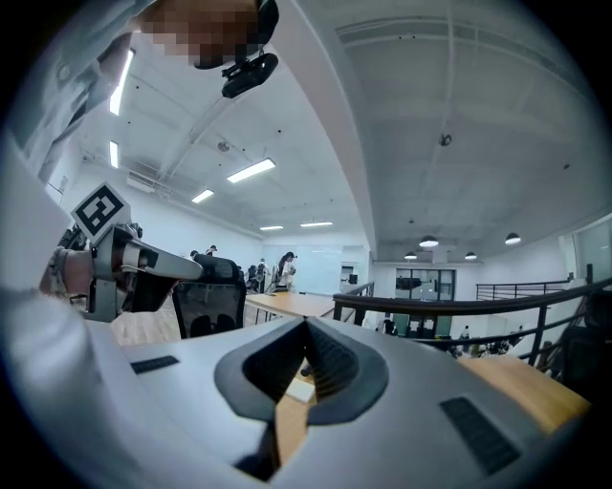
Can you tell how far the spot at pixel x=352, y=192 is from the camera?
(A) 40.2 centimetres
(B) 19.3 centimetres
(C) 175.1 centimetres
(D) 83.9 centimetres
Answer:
C
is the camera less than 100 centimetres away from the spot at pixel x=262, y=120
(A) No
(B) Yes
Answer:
A
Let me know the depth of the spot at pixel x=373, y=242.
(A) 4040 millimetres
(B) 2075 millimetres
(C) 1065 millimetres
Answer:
A
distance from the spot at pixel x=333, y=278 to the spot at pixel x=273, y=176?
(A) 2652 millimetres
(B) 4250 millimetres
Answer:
B
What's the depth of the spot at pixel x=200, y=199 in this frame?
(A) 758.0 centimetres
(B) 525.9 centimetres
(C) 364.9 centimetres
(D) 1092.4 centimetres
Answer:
C
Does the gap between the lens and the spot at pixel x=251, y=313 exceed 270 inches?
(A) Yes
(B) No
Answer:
B
